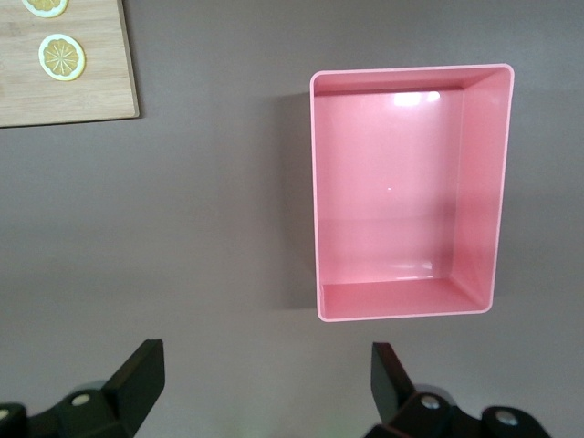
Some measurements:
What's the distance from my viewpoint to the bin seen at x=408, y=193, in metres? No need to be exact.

Close to 0.54 metres.

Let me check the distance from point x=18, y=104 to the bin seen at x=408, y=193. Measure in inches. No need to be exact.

Roughly 23 inches in a straight line.

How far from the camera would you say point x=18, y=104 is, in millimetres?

Around 488 millimetres.

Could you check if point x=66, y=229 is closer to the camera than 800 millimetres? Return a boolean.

true

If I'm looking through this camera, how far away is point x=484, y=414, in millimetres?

Looks like 98 millimetres.

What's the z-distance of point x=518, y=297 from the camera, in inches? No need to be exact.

It's 23 inches away.

